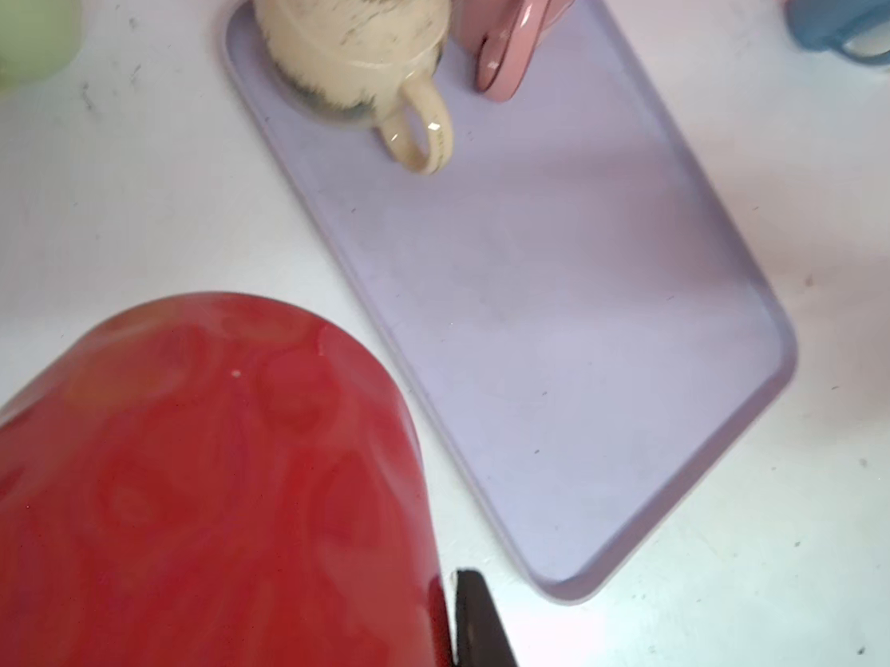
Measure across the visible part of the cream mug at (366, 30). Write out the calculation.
Real size ≈ 9.1 cm
Edge pixels: (262, 33), (447, 29)
Size in pixels = √((447 - 262)² + (33 - 29)²) = 185 px
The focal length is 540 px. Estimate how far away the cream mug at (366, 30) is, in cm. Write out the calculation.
Distance from the camera = focal length · real size / size in pixels = 540 · 9.1 / 185 = 26.6 cm
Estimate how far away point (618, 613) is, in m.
0.326
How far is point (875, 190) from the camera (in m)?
0.474
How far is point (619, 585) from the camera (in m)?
0.330
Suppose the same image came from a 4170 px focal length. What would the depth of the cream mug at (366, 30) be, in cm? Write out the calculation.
Distance from the camera = focal length · real size / size in pixels = 4170 · 9.1 / 185 = 205.1 cm
